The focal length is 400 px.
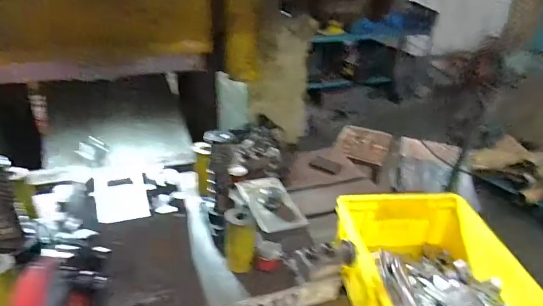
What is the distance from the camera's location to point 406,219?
0.838 metres

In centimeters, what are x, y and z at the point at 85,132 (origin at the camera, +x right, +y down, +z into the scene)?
(-64.2, -6.8, 141.2)

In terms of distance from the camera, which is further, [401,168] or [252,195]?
[401,168]

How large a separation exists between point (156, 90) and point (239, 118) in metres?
0.616

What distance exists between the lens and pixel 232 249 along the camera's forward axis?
23.54 inches

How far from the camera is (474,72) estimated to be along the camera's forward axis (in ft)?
5.340

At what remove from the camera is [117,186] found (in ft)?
2.049

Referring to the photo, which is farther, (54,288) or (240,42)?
(240,42)

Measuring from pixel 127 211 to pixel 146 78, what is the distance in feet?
3.458

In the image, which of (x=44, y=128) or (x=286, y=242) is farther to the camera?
(x=44, y=128)

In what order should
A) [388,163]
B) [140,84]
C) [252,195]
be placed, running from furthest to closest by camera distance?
[388,163] > [140,84] > [252,195]

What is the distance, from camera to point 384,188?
7.517ft

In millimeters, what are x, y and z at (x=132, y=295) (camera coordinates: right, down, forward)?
(-194, 199, 545)

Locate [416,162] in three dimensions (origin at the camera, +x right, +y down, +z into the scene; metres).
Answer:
(0.818, 0.060, 2.292)

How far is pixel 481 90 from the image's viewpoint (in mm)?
1542

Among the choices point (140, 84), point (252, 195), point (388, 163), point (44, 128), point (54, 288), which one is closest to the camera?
point (54, 288)

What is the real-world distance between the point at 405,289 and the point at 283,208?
0.878 feet

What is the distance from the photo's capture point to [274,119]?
113.2cm

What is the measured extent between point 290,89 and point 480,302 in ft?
2.249

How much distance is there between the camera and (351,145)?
6.603 feet

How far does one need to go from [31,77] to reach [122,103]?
3.940 feet

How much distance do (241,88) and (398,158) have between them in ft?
5.070

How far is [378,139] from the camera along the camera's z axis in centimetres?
216.3
